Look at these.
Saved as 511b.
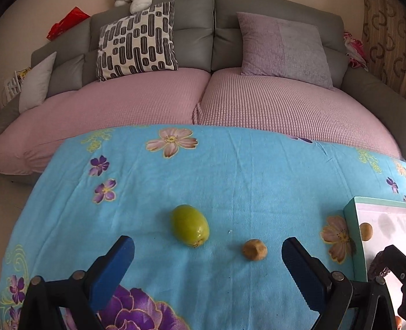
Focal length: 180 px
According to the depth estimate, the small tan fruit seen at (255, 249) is 0.161m from the camera.
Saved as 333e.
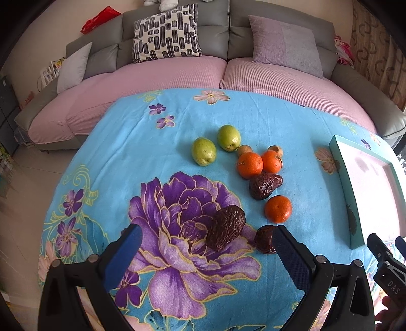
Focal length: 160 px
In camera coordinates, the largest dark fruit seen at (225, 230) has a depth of 0.160m.
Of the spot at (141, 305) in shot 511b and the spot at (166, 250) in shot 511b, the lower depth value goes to the spot at (141, 305) in shot 511b.
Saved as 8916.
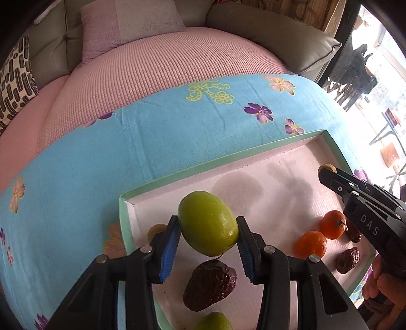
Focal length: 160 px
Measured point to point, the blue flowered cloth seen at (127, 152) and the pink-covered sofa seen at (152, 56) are 0.287m apart.
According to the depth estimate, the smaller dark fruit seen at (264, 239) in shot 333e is 0.154m from the camera.
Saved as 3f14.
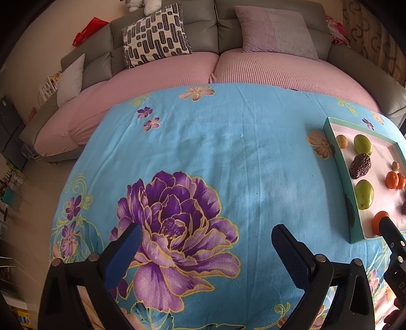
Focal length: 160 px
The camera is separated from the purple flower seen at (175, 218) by 0.194m.
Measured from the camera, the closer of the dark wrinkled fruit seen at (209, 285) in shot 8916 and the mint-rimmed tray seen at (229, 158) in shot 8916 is the dark wrinkled fruit.
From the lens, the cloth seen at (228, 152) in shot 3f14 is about 0.240m away.
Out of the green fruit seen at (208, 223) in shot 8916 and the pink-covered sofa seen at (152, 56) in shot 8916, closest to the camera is the green fruit.
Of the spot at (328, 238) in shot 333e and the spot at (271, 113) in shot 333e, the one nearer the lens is the spot at (328, 238) in shot 333e.
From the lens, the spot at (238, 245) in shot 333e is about 0.174m away.
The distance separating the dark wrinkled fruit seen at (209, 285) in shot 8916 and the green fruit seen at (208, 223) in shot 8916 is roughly 0.055m.
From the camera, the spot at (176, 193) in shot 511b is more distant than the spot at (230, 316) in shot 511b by 0.109m.
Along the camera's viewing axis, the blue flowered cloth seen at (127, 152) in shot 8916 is 0.178m out.
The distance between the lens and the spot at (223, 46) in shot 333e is 0.677m.
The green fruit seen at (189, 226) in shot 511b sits 0.175m from the camera.
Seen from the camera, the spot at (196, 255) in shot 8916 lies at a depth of 0.137m.
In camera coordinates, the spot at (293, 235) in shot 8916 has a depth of 0.149m.
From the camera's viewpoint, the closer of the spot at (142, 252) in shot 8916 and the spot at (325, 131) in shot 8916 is the spot at (142, 252) in shot 8916.
